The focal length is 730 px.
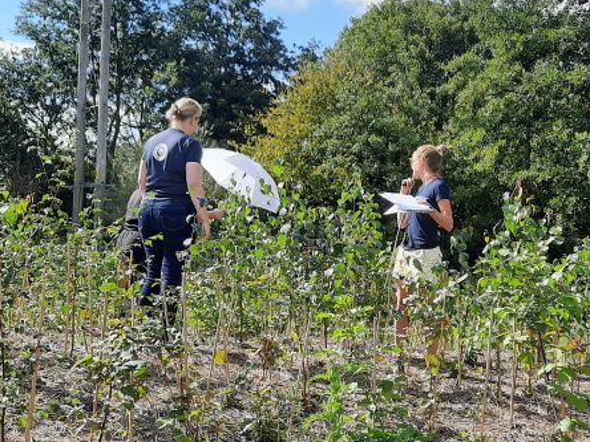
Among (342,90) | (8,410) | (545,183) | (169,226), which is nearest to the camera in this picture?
(8,410)

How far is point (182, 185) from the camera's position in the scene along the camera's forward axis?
4.61 metres

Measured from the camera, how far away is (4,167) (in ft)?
84.6

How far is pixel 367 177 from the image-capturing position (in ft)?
59.9

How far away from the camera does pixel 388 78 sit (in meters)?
21.3

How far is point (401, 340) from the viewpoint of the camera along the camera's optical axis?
4.69 metres

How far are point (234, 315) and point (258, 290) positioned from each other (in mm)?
1120

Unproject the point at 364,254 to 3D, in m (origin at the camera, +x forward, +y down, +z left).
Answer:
(4.39, 0.20, -0.43)

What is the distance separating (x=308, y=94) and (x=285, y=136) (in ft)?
4.56

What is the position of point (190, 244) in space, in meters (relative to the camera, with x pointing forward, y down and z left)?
(3.84, 0.13, 0.54)

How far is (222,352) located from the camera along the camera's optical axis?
4.14 m

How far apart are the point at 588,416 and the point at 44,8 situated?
26710 mm

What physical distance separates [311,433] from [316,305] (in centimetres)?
66

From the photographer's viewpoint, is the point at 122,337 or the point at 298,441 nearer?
the point at 122,337

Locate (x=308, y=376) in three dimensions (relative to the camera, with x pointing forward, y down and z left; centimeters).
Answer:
(411, 88, -8)

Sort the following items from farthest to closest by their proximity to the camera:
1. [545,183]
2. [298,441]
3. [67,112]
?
[67,112] → [545,183] → [298,441]

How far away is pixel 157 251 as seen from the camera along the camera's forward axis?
4.83 m

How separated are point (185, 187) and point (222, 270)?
930 mm

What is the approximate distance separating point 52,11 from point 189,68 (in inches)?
207

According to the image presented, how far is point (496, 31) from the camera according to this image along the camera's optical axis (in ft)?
57.3

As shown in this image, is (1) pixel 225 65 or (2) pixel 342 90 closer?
(2) pixel 342 90

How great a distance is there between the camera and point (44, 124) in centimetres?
2619

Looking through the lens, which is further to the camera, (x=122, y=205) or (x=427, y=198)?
(x=122, y=205)
